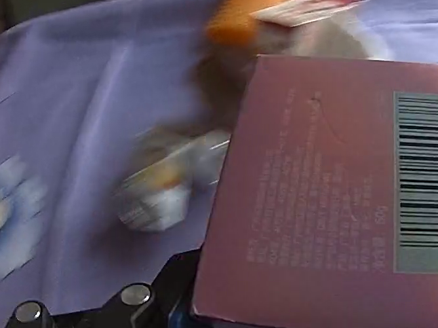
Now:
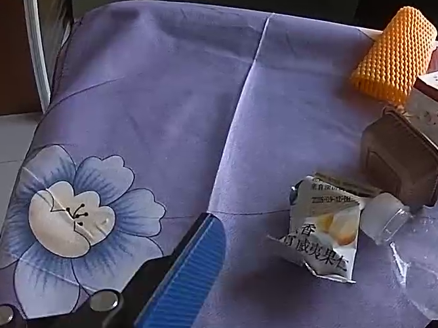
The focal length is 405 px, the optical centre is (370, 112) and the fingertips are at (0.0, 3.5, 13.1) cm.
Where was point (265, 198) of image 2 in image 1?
[117, 161]
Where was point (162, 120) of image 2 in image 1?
[45, 116]
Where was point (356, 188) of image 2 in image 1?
[190, 131]
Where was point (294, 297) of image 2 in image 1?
[136, 246]
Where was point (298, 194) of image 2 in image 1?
[137, 150]
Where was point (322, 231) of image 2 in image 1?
[144, 177]
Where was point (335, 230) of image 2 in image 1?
[155, 173]
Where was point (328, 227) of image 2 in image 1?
[150, 172]
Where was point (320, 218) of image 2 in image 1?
[150, 168]
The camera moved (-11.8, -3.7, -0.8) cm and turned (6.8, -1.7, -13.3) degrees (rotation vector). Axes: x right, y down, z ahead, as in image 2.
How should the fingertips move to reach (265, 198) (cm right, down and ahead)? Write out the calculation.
In image 1: (117, 161)
Lens distortion: too large to triangulate
Estimated depth: about 27.8 cm
Right of the camera: about -7.5 cm
Down from the camera: about 6.1 cm
From the fingertips = (right, down, depth) - fingertips = (-7.5, 6.1, 27.8) - (0.0, 3.5, 13.1) = (-7.5, 2.6, 14.7) cm
Between the fingers? no
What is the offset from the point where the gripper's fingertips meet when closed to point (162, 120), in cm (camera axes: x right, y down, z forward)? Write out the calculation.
In image 1: (45, 116)
Lens distortion: too large to triangulate
Estimated depth: about 30.2 cm
Right of the camera: about -17.2 cm
Down from the camera: about 0.6 cm
From the fingertips = (right, down, depth) - fingertips = (-17.2, 0.6, 30.2) - (0.0, 3.5, 13.1) = (-17.2, -2.9, 17.1) cm
Between the fingers? no
